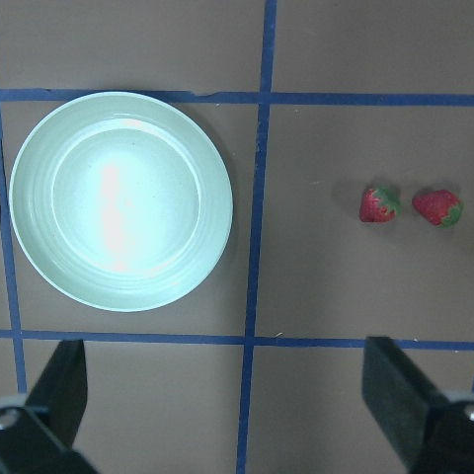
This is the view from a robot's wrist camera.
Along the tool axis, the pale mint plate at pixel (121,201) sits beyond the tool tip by 27 cm.
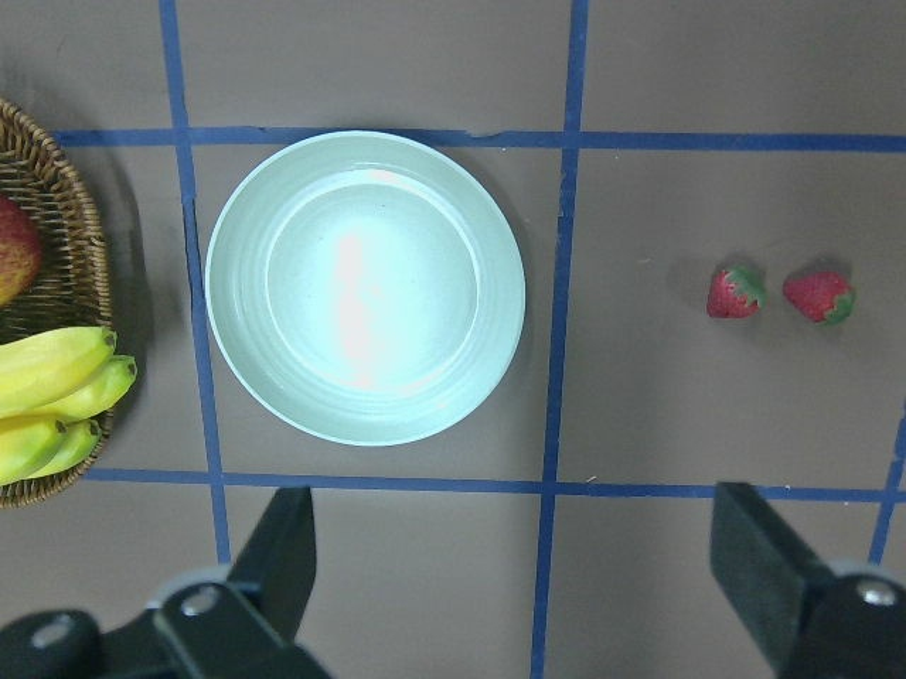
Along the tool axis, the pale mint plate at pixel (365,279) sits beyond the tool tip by 27 cm.
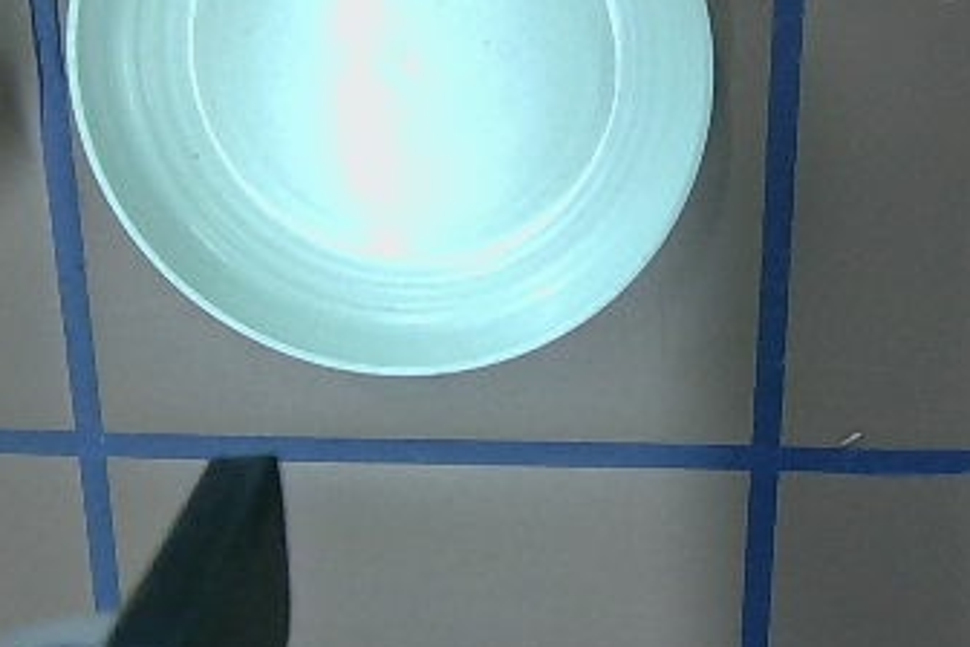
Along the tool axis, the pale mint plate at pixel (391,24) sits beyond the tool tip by 27 cm.
